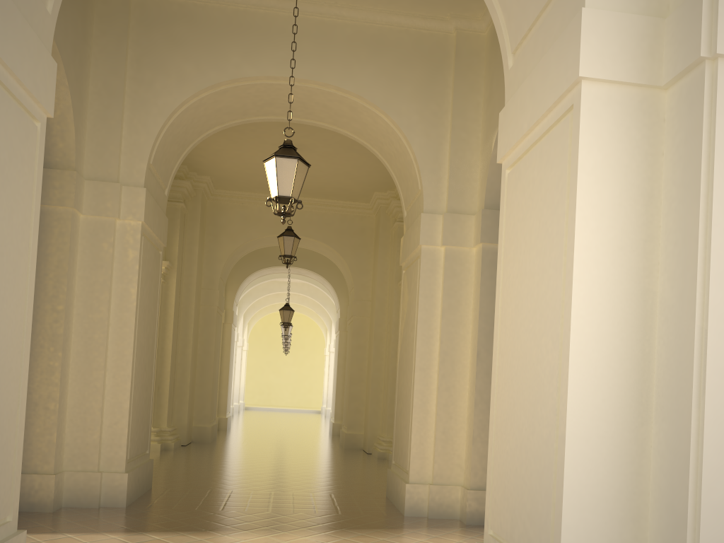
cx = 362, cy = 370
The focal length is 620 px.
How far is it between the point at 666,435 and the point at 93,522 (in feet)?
19.1

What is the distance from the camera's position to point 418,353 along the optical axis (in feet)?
26.9

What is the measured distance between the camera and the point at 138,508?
762cm

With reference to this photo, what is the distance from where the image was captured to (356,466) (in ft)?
42.6

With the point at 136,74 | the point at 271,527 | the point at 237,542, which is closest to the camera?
the point at 237,542

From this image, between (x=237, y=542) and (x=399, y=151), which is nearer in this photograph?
(x=237, y=542)

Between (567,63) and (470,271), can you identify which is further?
(470,271)

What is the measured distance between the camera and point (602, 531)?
3708 mm

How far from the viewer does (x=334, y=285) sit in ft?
69.4

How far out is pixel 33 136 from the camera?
4508mm

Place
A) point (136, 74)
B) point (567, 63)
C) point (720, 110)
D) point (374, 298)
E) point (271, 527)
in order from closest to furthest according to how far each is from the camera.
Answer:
point (720, 110)
point (567, 63)
point (271, 527)
point (136, 74)
point (374, 298)

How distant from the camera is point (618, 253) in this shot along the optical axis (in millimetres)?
3762

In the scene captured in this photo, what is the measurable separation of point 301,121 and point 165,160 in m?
2.18

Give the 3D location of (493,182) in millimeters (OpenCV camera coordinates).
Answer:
(1672, -2390, 7892)

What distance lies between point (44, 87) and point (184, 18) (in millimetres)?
4141

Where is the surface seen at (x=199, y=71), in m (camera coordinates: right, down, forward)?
(-2.09, -3.83, 7.93)

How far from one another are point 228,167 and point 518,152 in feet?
36.1

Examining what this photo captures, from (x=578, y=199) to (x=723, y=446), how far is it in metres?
1.63

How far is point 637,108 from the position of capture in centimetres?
380

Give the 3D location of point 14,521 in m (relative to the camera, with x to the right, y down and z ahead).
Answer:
(-2.56, 1.11, 4.57)

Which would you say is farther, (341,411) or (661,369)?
(341,411)

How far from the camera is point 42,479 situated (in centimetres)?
715

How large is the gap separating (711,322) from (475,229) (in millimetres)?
4982
